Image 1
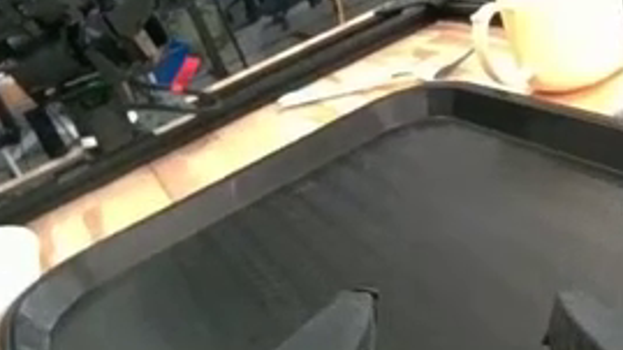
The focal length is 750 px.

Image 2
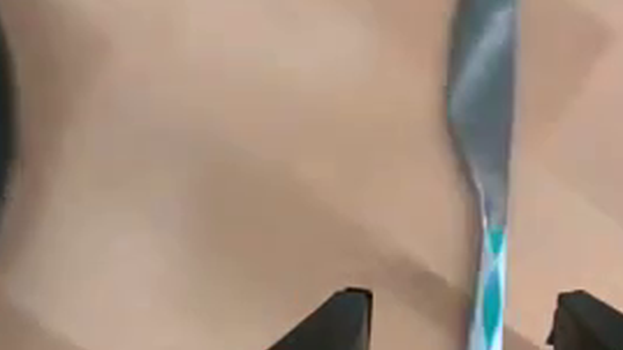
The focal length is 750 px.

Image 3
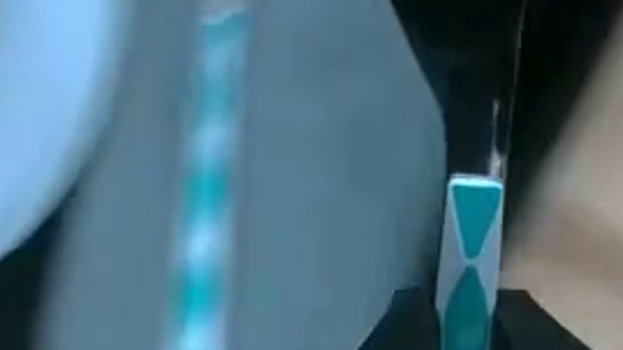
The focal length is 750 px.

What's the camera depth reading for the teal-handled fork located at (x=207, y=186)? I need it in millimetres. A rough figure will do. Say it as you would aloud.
two hundred forty-two millimetres
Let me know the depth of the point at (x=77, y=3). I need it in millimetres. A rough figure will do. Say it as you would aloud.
two hundred forty-five millimetres
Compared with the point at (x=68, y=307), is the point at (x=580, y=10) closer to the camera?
yes
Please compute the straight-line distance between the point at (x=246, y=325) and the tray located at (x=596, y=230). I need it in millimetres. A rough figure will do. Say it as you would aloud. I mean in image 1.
one hundred eighty-nine millimetres
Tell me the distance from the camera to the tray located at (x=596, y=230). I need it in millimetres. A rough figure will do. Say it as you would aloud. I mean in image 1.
three hundred fifty-nine millimetres
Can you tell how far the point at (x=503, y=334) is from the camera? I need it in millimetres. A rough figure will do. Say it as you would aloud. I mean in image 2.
two hundred sixteen millimetres
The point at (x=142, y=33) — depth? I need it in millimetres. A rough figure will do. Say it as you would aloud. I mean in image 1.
six hundred sixty-eight millimetres
